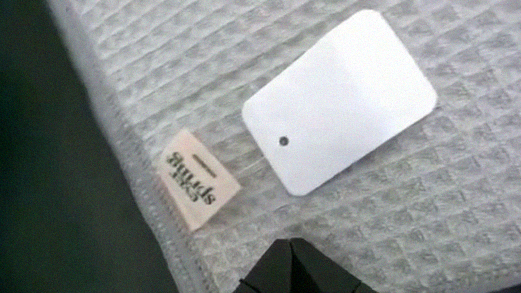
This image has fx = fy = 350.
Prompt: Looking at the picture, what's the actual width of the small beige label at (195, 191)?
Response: ~0.031 m.

